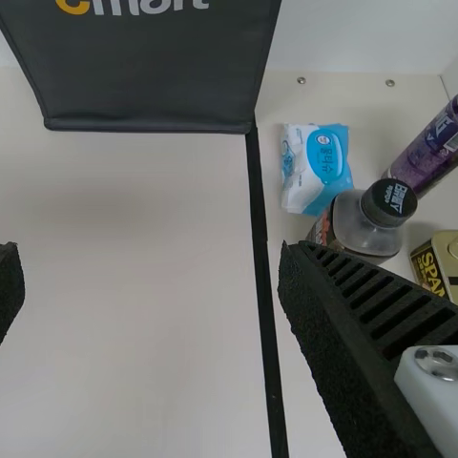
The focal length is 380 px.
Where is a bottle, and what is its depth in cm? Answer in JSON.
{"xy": [361, 224], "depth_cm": 33.5}
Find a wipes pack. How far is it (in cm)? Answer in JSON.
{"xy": [316, 172], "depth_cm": 45.6}
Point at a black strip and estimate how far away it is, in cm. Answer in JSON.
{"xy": [278, 433], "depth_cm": 38.3}
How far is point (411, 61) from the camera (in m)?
0.590
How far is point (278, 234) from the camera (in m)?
0.479
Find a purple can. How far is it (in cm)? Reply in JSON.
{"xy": [449, 140], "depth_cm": 39.8}
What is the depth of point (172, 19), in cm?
39.4
